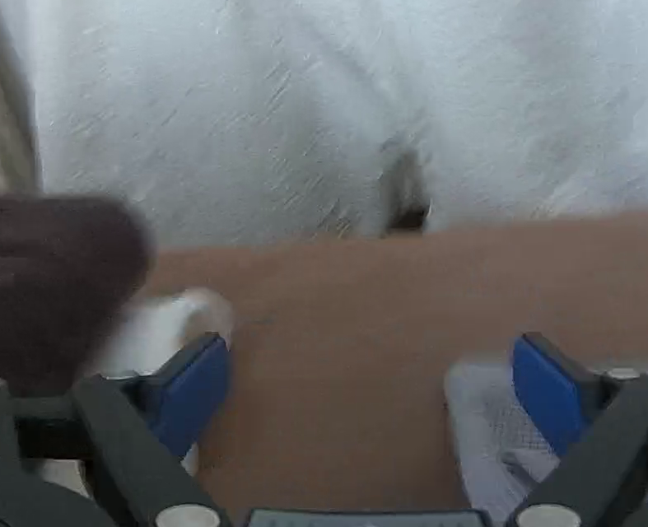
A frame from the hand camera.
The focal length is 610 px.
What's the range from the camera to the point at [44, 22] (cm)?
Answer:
about 51.4 centimeters
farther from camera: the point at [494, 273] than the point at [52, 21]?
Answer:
no
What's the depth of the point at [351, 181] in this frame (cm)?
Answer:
about 50.6 centimeters
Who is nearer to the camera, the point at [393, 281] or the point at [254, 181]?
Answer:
the point at [393, 281]
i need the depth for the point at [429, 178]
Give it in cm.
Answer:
about 48.0 centimeters
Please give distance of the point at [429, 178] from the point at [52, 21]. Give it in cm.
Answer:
about 38.1 centimeters
